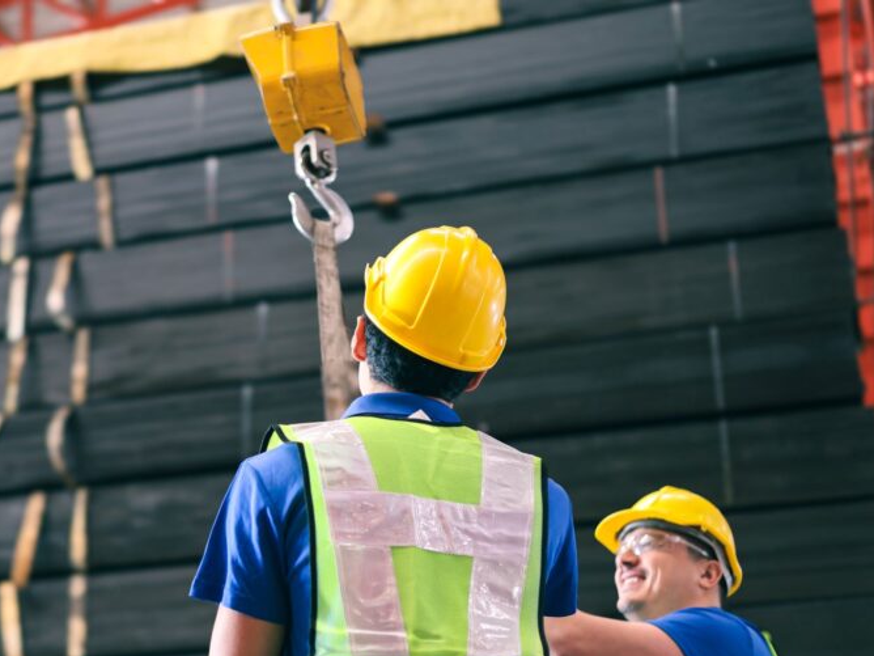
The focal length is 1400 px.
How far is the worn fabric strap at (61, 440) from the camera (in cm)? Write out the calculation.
Endpoints: (62, 405), (65, 484)
Physical size: about 35.0 cm
Size in the image = sqrt((65 - 62)^2 + (484 - 405)^2) = 79 px
Depth = focal length * physical size / size in the image = 1400 * 35.0 / 79 = 620.3 cm
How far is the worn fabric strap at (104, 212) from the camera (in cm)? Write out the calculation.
Endpoints: (101, 174), (108, 250)
Physical size: about 36.0 cm
Size in the image = sqrt((108 - 101)^2 + (250 - 174)^2) = 76 px
Depth = focal length * physical size / size in the image = 1400 * 36.0 / 76 = 663.2 cm
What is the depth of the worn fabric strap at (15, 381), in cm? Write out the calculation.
Endpoints: (19, 339), (11, 415)
Physical size: about 35.0 cm
Size in the image = sqrt((19 - 11)^2 + (415 - 339)^2) = 76 px
Depth = focal length * physical size / size in the image = 1400 * 35.0 / 76 = 644.7 cm
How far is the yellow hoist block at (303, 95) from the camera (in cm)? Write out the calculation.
Endpoints: (295, 24), (337, 143)
Physical size: about 24.5 cm
Size in the image = sqrt((337 - 295)^2 + (143 - 24)^2) = 126 px
Depth = focal length * physical size / size in the image = 1400 * 24.5 / 126 = 272.2 cm
